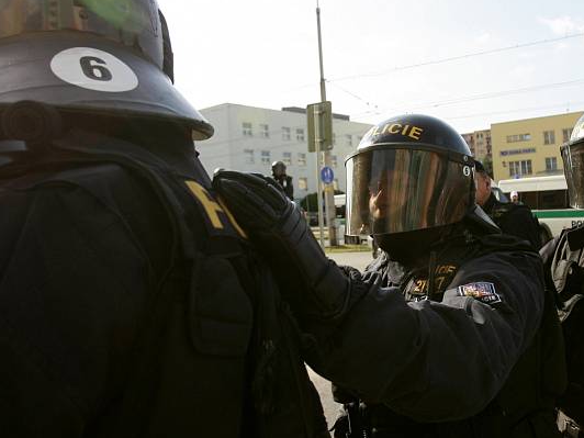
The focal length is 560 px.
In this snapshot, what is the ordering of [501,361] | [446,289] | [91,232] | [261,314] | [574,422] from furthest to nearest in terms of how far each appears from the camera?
[574,422], [446,289], [501,361], [261,314], [91,232]

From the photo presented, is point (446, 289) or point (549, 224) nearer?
point (446, 289)

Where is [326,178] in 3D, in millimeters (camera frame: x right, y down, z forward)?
(1065, -1224, 17003)

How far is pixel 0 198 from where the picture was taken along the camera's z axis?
74 cm

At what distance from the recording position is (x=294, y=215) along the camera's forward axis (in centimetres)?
104

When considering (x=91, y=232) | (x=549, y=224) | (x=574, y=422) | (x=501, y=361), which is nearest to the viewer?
(x=91, y=232)

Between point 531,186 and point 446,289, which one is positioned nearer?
point 446,289

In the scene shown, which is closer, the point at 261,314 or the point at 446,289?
the point at 261,314

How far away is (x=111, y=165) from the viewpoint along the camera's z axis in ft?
2.79

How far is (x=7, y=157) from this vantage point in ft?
2.63

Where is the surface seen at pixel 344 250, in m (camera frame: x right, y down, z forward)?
(1.82, 1.10, 19.27)

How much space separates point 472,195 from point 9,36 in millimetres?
1563

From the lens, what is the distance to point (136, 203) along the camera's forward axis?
2.72ft

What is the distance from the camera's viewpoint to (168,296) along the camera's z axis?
804mm

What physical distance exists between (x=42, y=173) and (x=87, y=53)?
12.6 inches

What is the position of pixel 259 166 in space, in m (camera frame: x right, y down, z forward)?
(-2.89, -4.81, 52.12)

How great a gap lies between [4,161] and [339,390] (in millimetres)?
1444

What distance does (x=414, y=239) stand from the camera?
207 centimetres

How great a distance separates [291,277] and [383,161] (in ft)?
3.85

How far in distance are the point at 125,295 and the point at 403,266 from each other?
152 cm

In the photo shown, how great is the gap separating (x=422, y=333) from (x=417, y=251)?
3.27 ft

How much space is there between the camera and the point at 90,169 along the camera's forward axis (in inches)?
32.5

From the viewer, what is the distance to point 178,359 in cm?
78
